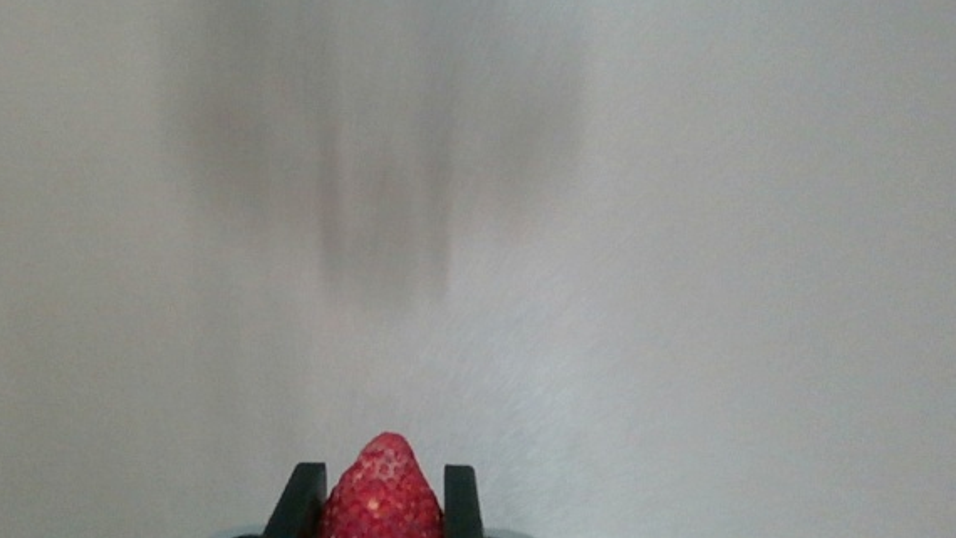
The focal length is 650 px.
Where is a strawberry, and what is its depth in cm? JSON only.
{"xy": [379, 527], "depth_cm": 12.7}
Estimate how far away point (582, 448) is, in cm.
24.2
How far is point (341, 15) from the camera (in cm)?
21.0
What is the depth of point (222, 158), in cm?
22.4
